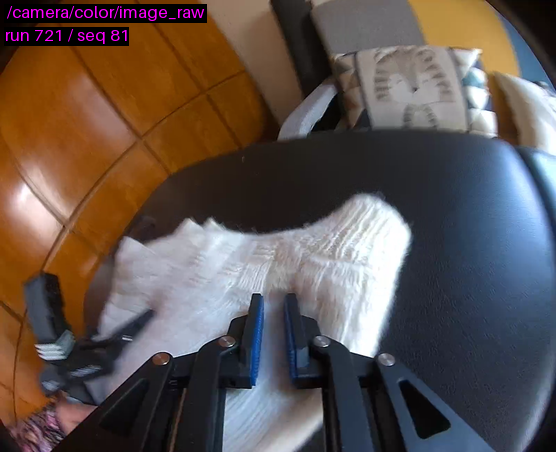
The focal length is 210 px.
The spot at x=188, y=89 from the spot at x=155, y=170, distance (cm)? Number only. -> 38.7
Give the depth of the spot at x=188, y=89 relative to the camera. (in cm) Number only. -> 66.9
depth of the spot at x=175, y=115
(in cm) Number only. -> 66.1
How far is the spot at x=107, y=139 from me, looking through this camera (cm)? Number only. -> 48.7
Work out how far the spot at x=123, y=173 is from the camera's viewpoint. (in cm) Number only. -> 56.2
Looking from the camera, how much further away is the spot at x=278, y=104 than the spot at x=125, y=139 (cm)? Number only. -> 53.5
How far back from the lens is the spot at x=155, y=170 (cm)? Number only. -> 65.1
